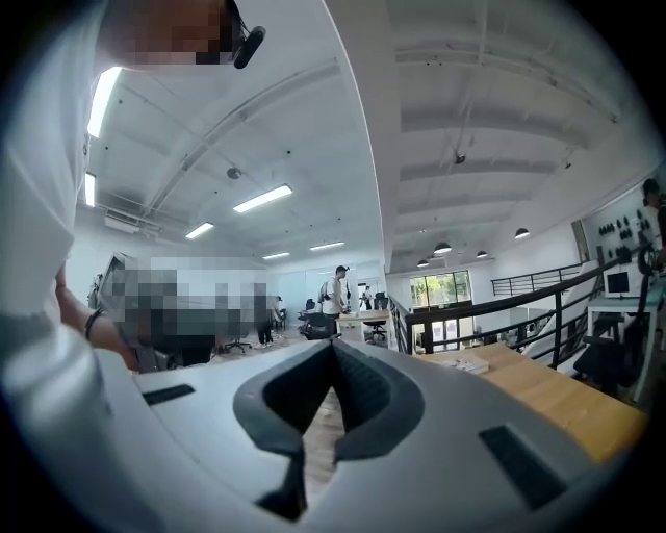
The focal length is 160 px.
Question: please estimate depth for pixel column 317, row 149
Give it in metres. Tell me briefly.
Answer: Somewhere near 2.36 meters.

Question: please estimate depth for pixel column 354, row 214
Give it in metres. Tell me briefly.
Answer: Somewhere near 4.72 meters.

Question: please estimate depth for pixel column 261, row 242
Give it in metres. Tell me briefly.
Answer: Somewhere near 6.07 meters.

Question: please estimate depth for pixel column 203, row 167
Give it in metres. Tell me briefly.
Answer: Somewhere near 2.22 meters.

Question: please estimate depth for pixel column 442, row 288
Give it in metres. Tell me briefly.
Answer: Somewhere near 6.59 meters.

